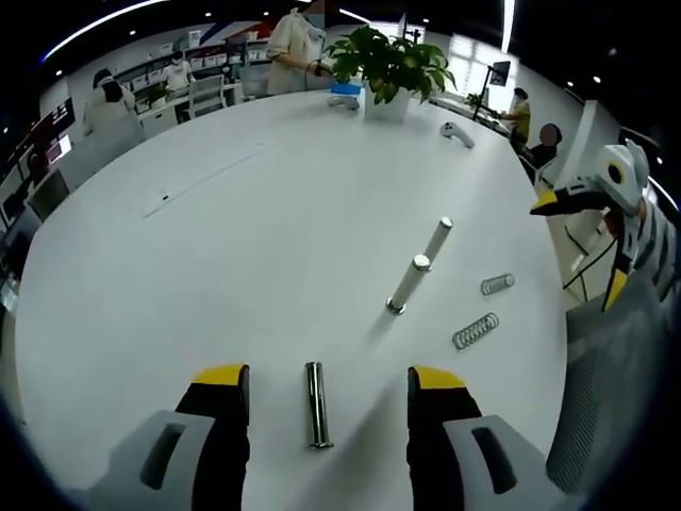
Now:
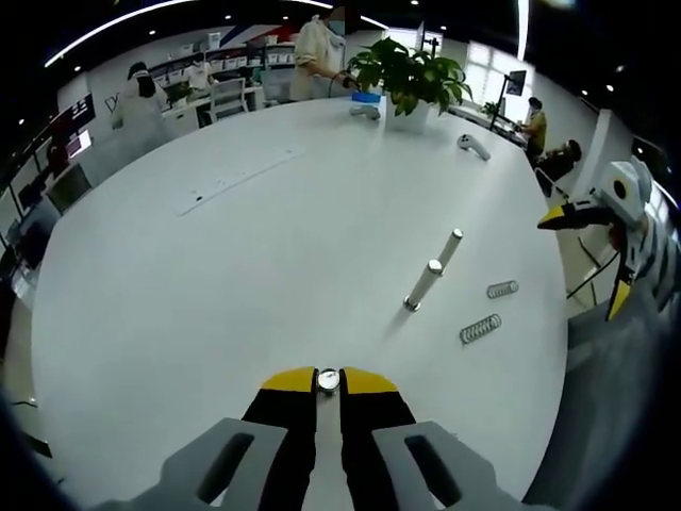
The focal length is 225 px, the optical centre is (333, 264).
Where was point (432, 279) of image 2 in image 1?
[418, 277]
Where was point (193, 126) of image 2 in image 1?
[171, 124]
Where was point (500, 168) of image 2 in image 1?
[485, 156]
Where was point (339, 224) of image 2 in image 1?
[313, 218]
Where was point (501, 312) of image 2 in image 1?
[498, 310]
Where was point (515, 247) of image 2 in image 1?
[506, 237]
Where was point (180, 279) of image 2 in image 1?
[145, 288]
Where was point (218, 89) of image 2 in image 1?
[197, 87]
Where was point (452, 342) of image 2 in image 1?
[445, 348]
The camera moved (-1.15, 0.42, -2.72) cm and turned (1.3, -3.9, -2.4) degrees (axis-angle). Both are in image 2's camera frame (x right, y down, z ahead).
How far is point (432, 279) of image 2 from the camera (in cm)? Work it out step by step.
Same point in image 1: (418, 277)
Lens distortion: too large to triangulate
Depth by eye ≈ 16.8 cm
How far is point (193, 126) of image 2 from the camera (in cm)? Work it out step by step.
Same point in image 1: (171, 124)
Lens distortion: too large to triangulate
Depth by eye ≈ 190.9 cm
